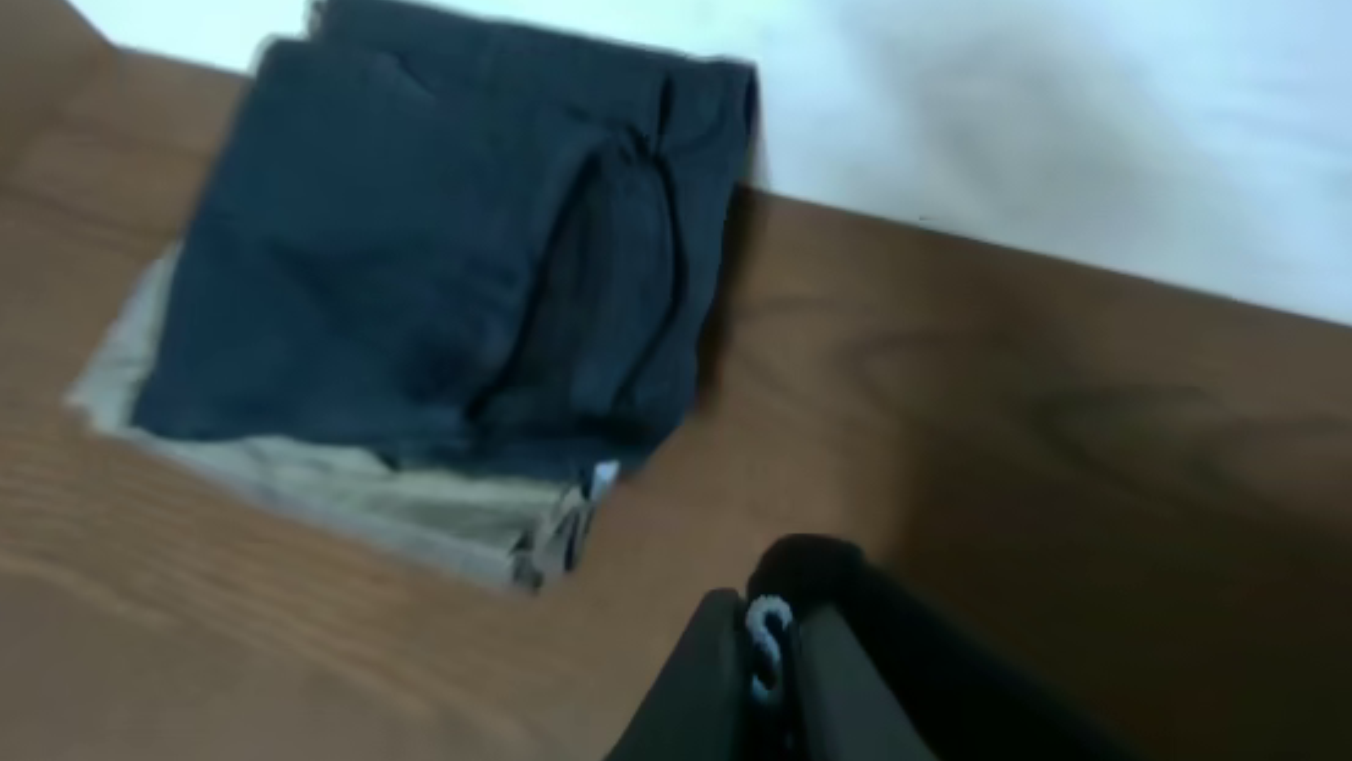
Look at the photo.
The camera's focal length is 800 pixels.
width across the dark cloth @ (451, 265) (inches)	10.2
